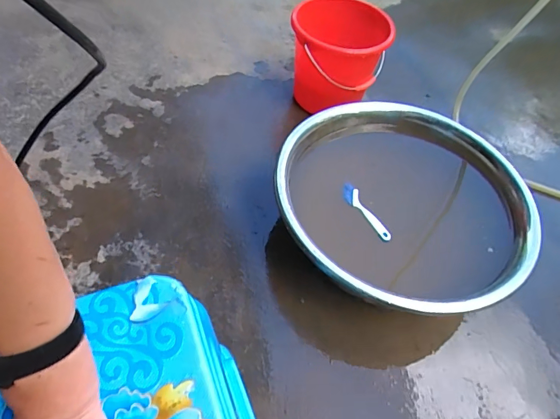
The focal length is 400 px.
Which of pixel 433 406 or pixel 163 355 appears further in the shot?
pixel 433 406

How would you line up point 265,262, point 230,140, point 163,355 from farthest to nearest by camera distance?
point 230,140
point 265,262
point 163,355

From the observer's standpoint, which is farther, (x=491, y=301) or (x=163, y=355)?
(x=491, y=301)

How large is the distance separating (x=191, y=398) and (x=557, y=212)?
1476 millimetres

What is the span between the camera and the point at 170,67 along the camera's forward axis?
1.406 m

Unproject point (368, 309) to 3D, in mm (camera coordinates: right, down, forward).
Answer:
(198, 224, 893)

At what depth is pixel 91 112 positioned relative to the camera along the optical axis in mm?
1258

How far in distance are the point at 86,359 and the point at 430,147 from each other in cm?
96.7

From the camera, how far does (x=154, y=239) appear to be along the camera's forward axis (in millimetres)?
1013

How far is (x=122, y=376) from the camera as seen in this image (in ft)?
1.234

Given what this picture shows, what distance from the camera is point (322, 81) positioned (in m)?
1.240

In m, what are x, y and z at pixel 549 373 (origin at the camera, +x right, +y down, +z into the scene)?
(0.608, 0.370, 0.902)

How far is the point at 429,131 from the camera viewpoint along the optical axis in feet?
3.552

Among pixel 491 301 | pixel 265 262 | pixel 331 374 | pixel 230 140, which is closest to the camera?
pixel 491 301

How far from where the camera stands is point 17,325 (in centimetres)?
25.9

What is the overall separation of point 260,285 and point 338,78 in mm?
667

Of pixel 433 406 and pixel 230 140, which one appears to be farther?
pixel 230 140

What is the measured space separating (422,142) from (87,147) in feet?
3.142

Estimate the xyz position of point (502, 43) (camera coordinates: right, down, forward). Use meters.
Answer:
(0.709, -0.530, 1.276)

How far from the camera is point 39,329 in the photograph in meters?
0.270

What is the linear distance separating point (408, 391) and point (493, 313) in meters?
0.301

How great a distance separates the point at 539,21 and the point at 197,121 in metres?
1.632

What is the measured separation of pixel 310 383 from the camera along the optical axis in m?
0.850
